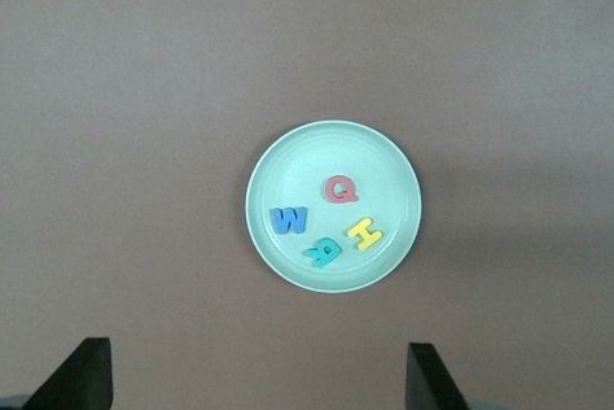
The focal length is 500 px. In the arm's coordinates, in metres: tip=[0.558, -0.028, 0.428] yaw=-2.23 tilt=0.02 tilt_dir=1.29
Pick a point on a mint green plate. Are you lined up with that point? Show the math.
Mint green plate: pixel (292, 175)
Going straight down, the gripper lands at: (291, 195)
Offset right in the picture ≈ 0.002 m
Offset up in the picture ≈ 0.023 m
Picture right, in the arm's axes = (cos(yaw), sin(yaw)) = (cos(-2.23), sin(-2.23)) = (-0.612, -0.790)
Picture up, in the arm's axes = (-sin(yaw), cos(yaw)) = (0.790, -0.612)
Move = offset right · picture right + offset up · picture up = 0.002 · (-0.612, -0.790) + 0.023 · (0.790, -0.612) = (0.017, -0.016) m
Target = tip + move = (0.558, -0.028) + (0.017, -0.016) = (0.575, -0.044) m
Distance to move = √(0.017² + (-0.016)²) = 0.023 m
Lined up (within 0.02 m)? 0.023 ≥ 0.02, so no
